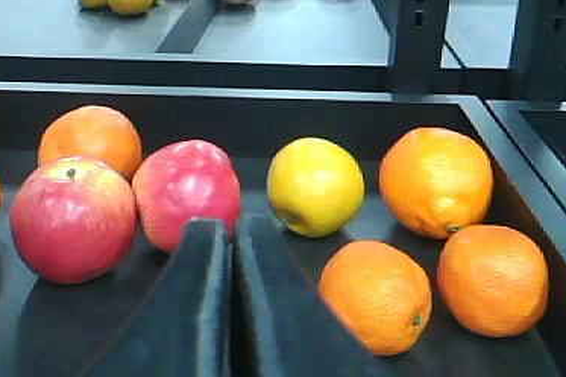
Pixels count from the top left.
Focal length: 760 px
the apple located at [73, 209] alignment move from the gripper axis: left by 4.1in / down by 8.2in
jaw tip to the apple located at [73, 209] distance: 17.6in
